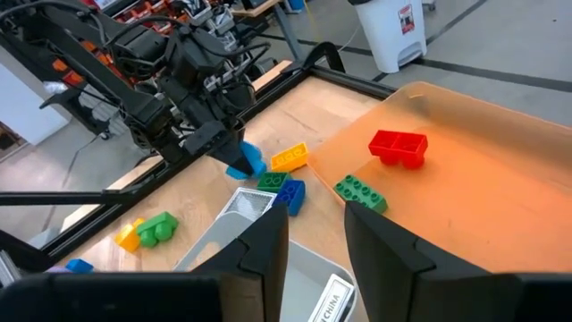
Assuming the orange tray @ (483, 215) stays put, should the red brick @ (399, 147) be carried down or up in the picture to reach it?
down
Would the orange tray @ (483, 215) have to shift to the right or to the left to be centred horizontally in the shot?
left
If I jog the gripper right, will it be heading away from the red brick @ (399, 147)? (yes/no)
No.
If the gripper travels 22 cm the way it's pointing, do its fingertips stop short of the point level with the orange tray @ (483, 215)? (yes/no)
No.
